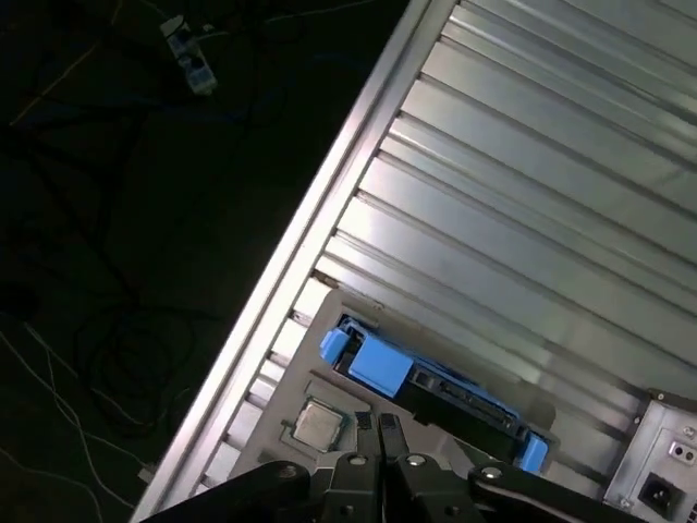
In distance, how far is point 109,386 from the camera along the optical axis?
1205 millimetres

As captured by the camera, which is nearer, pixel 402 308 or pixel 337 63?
pixel 402 308

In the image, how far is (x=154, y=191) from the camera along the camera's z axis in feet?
3.993

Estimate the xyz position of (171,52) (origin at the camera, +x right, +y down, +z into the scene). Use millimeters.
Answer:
(-508, -616, 1227)

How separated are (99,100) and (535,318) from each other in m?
1.328

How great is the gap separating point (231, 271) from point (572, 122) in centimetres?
99.3

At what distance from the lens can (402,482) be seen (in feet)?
0.337

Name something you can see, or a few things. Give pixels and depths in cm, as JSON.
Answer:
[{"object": "disk", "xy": [436, 394], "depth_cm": 21.4}]

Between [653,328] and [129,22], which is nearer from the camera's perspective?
[653,328]

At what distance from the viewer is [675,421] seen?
342mm

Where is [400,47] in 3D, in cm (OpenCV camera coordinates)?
(4.6, -19.7, 38.3)

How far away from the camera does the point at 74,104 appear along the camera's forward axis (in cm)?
122.2

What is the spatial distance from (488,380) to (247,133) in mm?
1067

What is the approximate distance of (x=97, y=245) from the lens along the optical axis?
3.926ft

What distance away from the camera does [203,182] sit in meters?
1.219

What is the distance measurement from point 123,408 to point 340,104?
1060 millimetres

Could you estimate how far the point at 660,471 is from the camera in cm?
33.2
